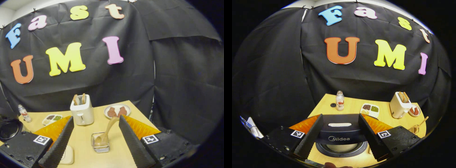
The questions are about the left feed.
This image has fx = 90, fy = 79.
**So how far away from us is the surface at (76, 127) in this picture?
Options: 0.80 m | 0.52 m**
0.52 m

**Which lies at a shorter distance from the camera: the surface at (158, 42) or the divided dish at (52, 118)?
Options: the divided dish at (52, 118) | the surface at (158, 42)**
the divided dish at (52, 118)

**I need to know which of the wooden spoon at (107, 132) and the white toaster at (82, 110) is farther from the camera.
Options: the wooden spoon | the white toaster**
the white toaster

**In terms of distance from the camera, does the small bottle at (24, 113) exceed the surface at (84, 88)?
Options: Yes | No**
No

